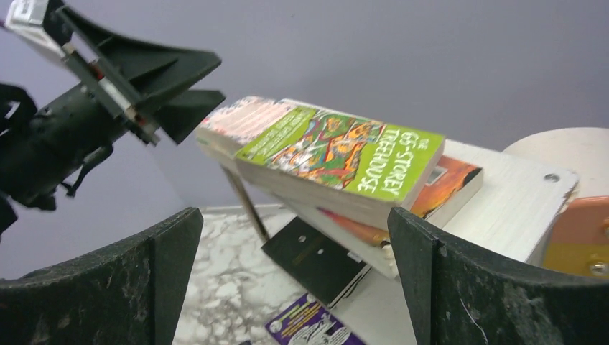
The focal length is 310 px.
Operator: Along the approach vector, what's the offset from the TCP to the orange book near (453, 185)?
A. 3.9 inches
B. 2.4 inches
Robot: A.
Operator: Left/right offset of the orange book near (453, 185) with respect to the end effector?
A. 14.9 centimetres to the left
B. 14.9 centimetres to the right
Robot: B.
